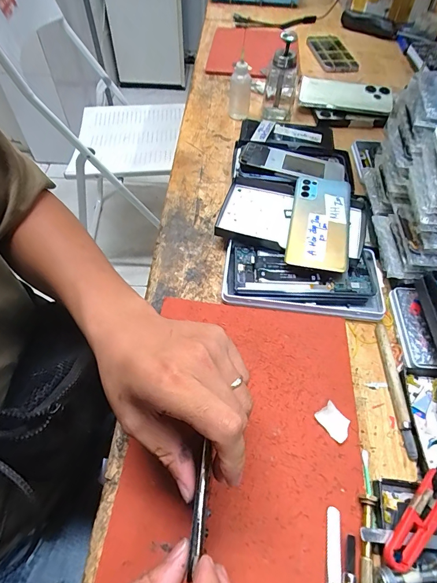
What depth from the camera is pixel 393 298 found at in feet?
1.287

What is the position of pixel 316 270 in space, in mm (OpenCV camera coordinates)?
(111, -24, 394)

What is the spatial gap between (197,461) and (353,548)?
141 millimetres

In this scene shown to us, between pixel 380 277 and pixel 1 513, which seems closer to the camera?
pixel 1 513

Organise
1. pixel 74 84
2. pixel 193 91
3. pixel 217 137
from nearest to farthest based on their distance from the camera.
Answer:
1. pixel 217 137
2. pixel 193 91
3. pixel 74 84

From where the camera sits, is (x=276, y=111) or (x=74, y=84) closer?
(x=276, y=111)

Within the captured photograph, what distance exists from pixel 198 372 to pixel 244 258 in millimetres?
223

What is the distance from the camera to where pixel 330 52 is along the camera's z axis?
0.723m

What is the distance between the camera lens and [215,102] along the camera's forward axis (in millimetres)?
621

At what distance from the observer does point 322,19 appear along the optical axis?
0.827 m

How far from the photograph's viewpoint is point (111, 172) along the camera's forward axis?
924 mm

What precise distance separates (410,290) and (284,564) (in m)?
0.295

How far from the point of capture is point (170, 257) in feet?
1.411

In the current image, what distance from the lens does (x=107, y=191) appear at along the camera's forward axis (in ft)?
4.641

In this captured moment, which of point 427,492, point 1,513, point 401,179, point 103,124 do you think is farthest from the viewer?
point 103,124

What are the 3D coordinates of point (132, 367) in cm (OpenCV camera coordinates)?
(-5.7, 5.0, 23.1)

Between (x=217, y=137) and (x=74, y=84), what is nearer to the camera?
(x=217, y=137)

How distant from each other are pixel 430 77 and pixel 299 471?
42.5 cm

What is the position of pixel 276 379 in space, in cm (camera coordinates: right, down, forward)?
(5.7, 8.7, 34.3)

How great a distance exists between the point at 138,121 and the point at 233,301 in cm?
88.6

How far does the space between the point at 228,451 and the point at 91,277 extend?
0.183 meters

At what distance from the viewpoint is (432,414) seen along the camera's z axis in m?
0.329

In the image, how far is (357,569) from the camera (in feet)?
0.830
